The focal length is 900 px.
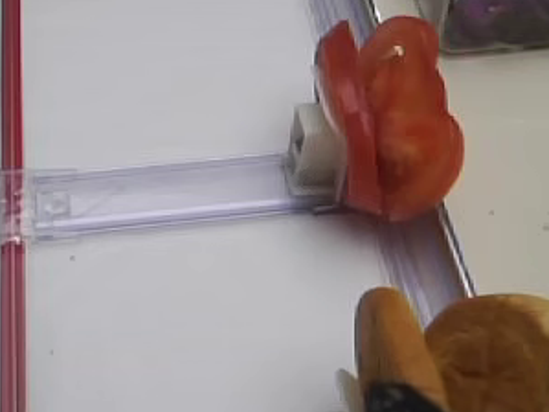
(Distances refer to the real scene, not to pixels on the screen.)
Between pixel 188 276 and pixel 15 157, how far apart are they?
0.106 m

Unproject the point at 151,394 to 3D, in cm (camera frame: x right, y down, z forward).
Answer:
(-4.9, 7.5, 35.3)

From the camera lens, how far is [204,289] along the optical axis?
1.260ft

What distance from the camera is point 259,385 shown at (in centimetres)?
36.0

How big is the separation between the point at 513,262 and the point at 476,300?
0.295 feet

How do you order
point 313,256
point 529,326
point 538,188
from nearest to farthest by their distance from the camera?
point 529,326 < point 313,256 < point 538,188

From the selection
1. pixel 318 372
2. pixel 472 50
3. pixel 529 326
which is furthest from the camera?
pixel 472 50

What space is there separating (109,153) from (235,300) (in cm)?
10.0

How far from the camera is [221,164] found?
0.425 metres

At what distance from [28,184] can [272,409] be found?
155 mm

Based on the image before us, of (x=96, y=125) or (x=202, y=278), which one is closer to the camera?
(x=202, y=278)

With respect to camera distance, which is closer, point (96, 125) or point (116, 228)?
point (116, 228)

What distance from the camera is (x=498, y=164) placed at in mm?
434

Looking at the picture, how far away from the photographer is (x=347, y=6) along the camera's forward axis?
49.3cm

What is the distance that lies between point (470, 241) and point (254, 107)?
12.2cm

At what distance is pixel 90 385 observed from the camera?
1.160ft

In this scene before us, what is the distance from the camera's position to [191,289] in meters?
0.384

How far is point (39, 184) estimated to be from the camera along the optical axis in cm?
41.0

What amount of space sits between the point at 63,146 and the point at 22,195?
0.112 ft

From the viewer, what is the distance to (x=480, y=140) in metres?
0.442

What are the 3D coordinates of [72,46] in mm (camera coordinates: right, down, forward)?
(-105, -83, 464)

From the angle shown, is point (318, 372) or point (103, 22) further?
point (103, 22)

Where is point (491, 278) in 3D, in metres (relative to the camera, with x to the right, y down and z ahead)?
(0.092, 0.031, 0.397)
